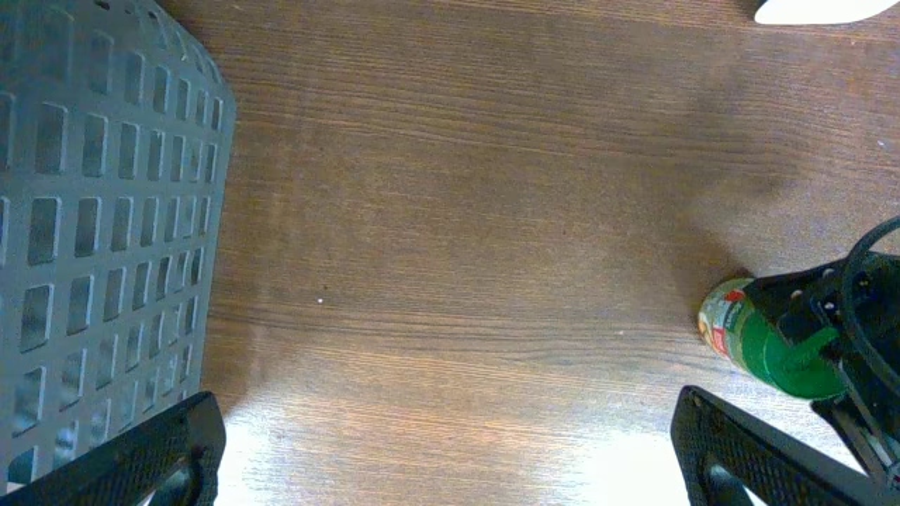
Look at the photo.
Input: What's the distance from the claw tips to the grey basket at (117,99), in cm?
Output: 22.5
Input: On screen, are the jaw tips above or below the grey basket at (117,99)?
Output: below
